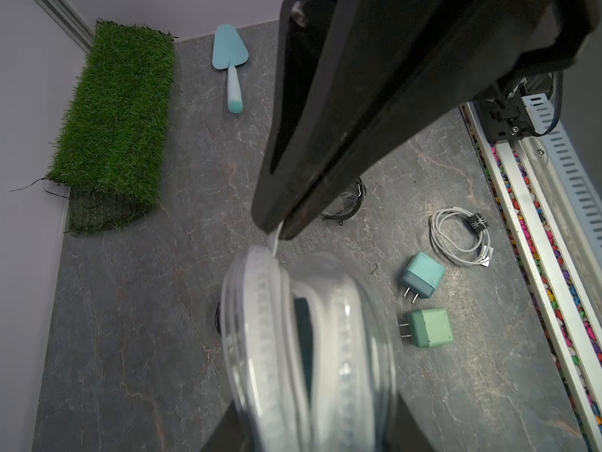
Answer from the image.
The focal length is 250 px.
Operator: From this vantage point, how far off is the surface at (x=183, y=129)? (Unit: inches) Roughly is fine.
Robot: 19 in.
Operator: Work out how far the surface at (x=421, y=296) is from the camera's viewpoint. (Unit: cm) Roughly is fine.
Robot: 34 cm.
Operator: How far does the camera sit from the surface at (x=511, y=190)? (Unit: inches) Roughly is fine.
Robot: 15 in.
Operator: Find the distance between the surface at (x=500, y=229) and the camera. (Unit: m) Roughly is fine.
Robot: 0.36 m.
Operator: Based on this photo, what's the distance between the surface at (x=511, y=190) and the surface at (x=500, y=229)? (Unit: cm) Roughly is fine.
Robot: 7 cm.
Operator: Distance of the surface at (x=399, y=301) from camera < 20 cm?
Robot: Nope.
